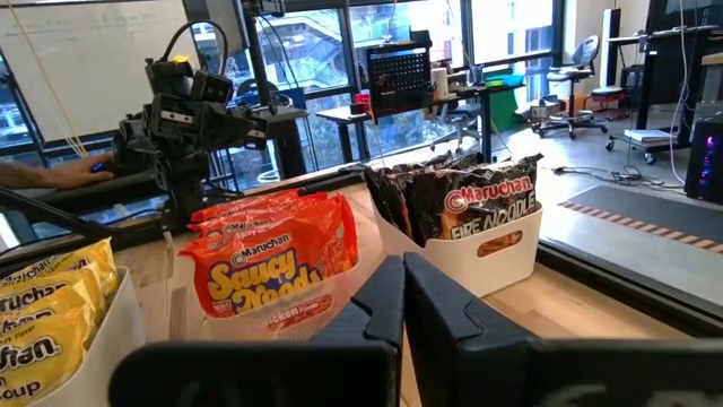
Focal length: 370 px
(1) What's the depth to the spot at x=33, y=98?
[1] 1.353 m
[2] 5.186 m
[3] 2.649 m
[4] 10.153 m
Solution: [3] 2.649 m
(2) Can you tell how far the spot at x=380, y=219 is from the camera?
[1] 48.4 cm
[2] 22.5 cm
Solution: [1] 48.4 cm
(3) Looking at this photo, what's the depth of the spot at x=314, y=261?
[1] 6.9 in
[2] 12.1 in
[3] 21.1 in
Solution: [2] 12.1 in
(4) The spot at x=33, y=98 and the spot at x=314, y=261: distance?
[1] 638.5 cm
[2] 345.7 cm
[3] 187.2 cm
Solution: [2] 345.7 cm
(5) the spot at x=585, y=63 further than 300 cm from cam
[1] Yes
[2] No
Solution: [1] Yes
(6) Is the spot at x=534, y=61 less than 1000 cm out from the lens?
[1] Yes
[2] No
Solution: [1] Yes
